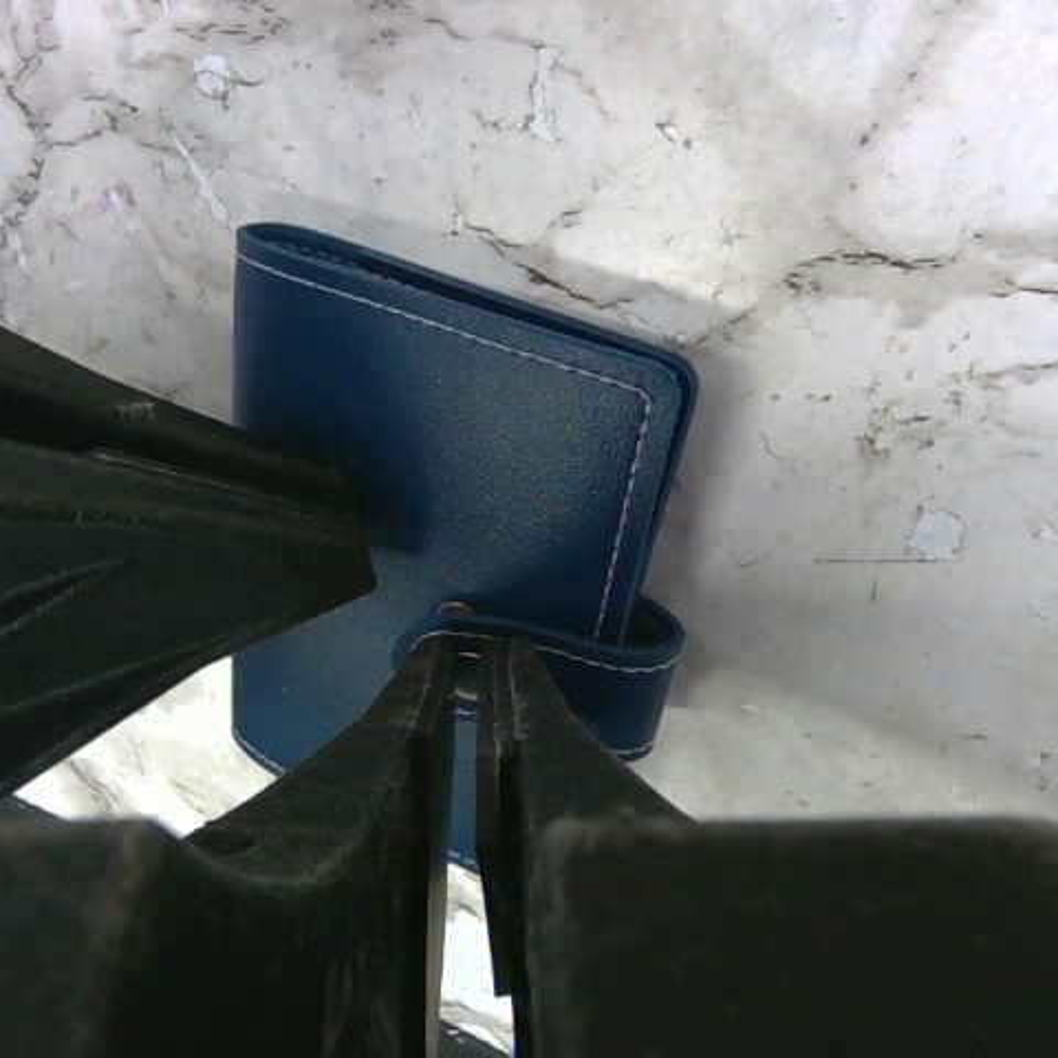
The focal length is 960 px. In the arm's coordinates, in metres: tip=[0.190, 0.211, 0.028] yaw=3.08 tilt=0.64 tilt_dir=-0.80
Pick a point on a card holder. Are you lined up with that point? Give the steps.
Card holder: pixel (470, 441)
Where the gripper would land, going straight down: (537, 593)
Offset right in the picture ≈ -0.005 m
Offset up in the picture ≈ 0.031 m
Picture right, in the arm's axes = (cos(yaw), sin(yaw)) = (cos(3.08), sin(3.08)) = (-0.998, 0.062)
Picture up, in the arm's axes = (-sin(yaw), cos(yaw)) = (-0.062, -0.998)
Move = offset right × picture right + offset up × picture up = -0.005 × (-0.998, 0.062) + 0.031 × (-0.062, -0.998) = (0.003, -0.031) m
Target = tip + move = (0.190, 0.211) + (0.003, -0.031) = (0.193, 0.180) m
Distance to move = √(0.003² + (-0.031)²) = 0.031 m
Lined up (within 0.02 m)? 0.031 ≥ 0.02, so no
